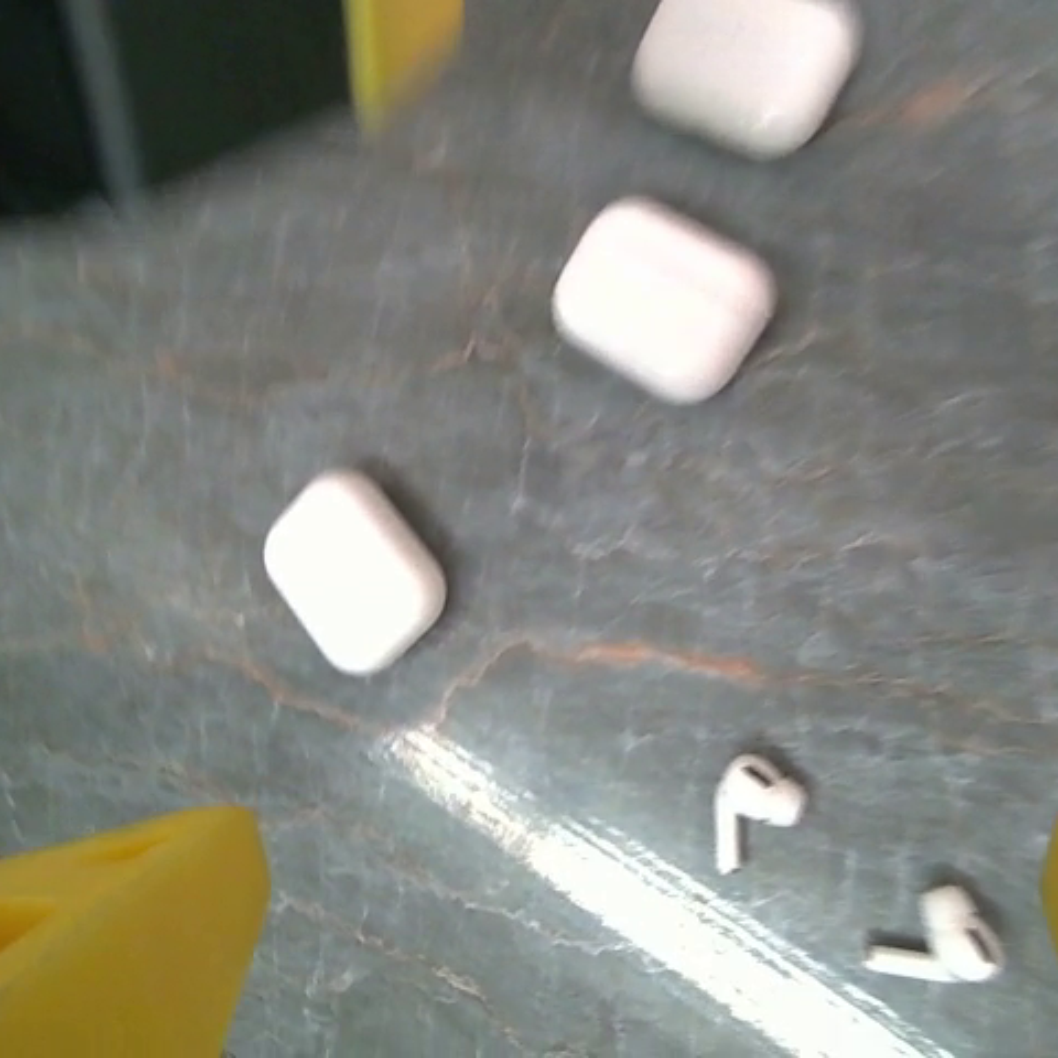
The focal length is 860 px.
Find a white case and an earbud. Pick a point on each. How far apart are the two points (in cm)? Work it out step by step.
White case: pixel (752, 76), depth ≈ 23.6 cm
Earbud: pixel (757, 792), depth ≈ 22.4 cm
Difference in the image plane ≈ 19.3 cm
Depth difference = 23.6 − 22.4 = 1.2 cm
Distance = √(difference in the image plane² + depth difference²) = √(19.3² + 1.2²) = 19.3 cm
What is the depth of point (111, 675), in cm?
30.2
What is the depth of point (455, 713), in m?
0.263
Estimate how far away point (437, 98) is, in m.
0.287
